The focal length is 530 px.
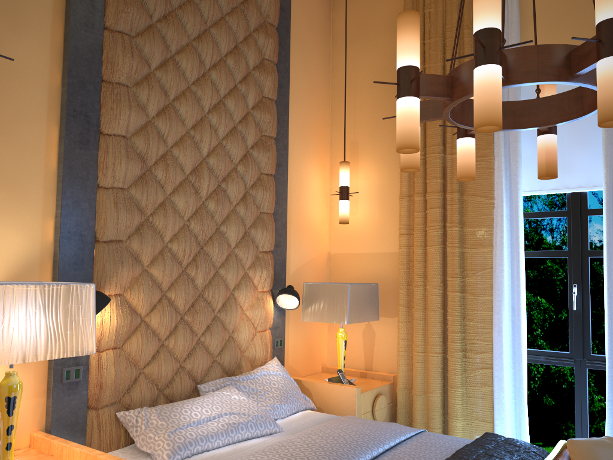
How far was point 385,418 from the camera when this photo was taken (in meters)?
4.14

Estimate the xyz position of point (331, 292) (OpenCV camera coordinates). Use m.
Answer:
(0.19, 0.38, 3.97)

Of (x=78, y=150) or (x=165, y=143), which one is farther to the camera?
(x=165, y=143)

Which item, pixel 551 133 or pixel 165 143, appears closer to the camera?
pixel 551 133

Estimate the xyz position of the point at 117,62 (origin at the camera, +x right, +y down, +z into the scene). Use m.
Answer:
(-1.04, -0.98, 2.92)

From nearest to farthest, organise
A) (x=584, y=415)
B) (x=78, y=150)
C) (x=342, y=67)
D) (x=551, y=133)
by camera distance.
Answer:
(x=551, y=133) → (x=78, y=150) → (x=584, y=415) → (x=342, y=67)

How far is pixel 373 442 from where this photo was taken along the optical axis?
9.31 ft

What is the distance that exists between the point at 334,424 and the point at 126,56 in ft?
7.95

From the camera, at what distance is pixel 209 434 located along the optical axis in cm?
280

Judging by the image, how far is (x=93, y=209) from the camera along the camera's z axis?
9.27ft

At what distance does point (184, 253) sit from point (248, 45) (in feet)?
5.33

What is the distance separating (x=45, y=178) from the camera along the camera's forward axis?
267 centimetres

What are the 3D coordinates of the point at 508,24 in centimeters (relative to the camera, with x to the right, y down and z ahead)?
(150, -161, 394)

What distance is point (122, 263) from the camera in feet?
9.52

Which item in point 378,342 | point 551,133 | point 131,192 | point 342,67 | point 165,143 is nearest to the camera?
point 551,133

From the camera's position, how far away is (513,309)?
150 inches

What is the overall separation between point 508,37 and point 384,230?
5.72ft

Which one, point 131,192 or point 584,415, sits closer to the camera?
point 131,192

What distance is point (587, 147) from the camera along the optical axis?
3.87 meters

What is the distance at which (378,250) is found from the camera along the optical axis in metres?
4.54

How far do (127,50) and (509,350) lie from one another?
316 centimetres

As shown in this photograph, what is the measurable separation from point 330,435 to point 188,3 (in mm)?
2768

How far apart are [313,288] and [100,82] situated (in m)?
2.07
